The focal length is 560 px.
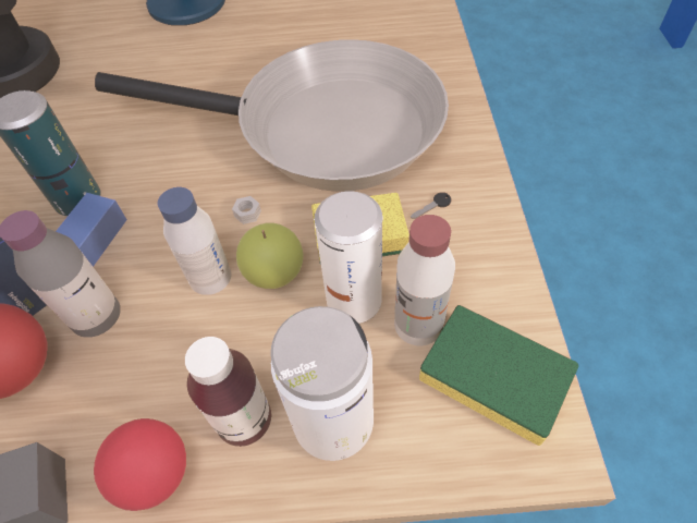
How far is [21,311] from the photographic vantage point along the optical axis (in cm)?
48.6

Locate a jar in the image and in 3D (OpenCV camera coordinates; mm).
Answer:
(325,380), at (-14, 73, 342)

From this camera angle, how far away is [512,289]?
540mm

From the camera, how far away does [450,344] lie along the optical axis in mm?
481

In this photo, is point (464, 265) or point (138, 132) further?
point (138, 132)

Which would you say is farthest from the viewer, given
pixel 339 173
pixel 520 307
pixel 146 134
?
pixel 146 134

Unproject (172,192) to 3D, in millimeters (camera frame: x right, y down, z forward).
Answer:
(-149, -59, 472)

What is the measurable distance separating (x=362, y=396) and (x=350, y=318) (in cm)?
5.2

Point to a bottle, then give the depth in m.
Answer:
[194,242], 0.485 m

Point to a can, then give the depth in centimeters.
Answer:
(351, 253), 42.8 centimeters

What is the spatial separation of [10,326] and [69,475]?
133 millimetres

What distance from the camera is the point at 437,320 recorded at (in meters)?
0.478

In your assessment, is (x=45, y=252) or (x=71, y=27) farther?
(x=71, y=27)

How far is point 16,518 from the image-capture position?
397 millimetres

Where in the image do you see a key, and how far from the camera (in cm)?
[437, 202], 60.2 cm

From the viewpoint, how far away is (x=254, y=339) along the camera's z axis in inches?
20.54

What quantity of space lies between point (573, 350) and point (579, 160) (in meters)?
0.633

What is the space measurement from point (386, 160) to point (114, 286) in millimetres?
322

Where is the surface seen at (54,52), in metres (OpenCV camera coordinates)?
(-0.402, -0.285, 0.762)

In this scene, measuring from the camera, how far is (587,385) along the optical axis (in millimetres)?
1263

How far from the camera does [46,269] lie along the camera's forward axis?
446mm
